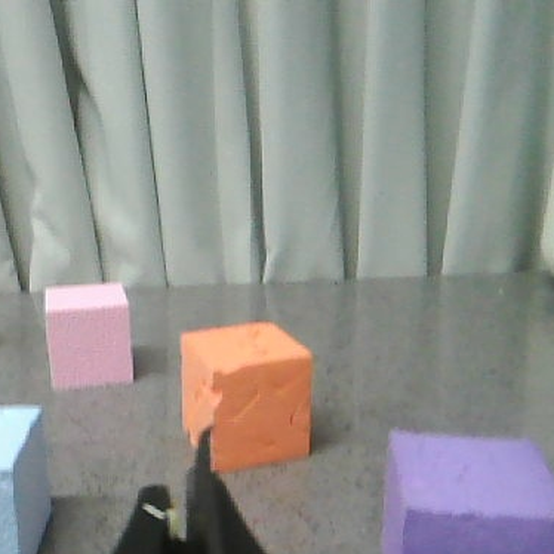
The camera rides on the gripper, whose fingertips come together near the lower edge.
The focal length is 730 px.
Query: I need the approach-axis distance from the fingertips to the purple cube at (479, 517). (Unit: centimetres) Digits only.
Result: 12.4
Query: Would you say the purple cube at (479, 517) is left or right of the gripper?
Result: right
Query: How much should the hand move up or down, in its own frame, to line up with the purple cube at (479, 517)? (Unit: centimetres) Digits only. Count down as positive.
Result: 8.0
